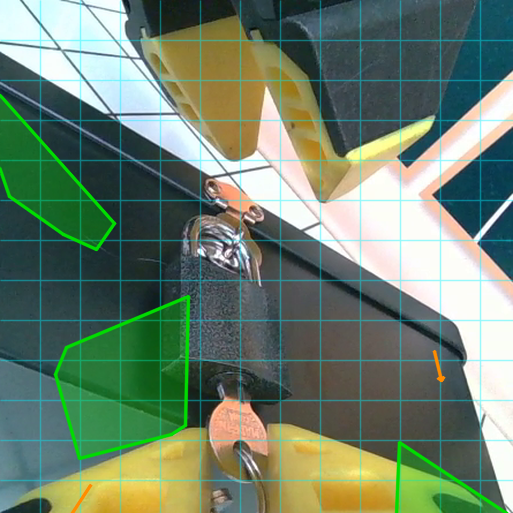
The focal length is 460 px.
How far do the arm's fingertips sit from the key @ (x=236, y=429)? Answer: roughly 4 mm
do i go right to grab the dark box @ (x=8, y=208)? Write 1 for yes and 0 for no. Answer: 0
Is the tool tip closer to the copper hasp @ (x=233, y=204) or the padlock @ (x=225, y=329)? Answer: My pick is the padlock.
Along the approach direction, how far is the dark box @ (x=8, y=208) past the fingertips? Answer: Approx. 35 mm.
